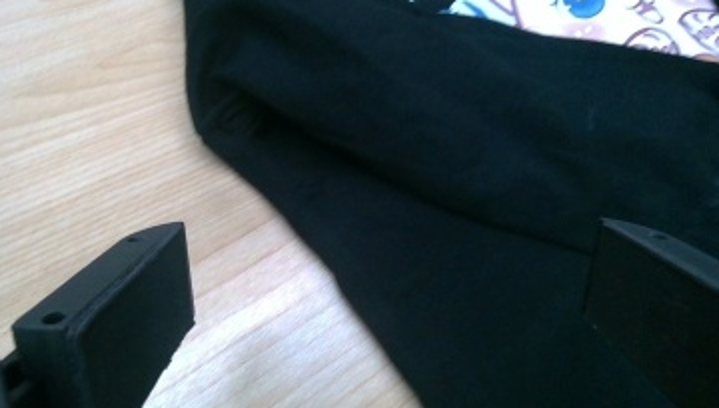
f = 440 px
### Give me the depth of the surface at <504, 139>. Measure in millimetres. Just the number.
176

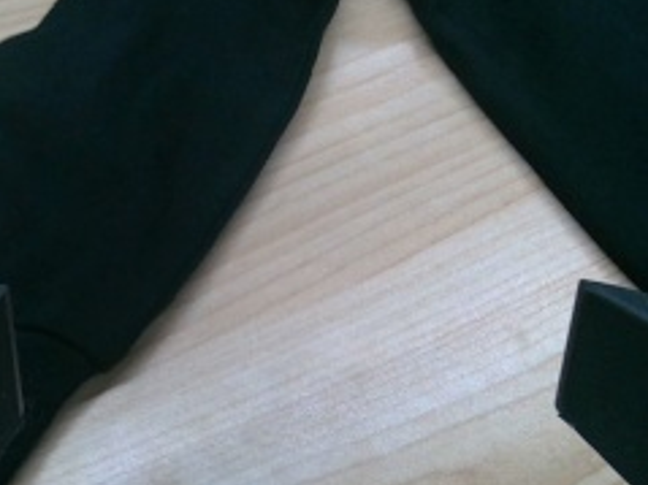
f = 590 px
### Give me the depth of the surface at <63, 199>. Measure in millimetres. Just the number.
164

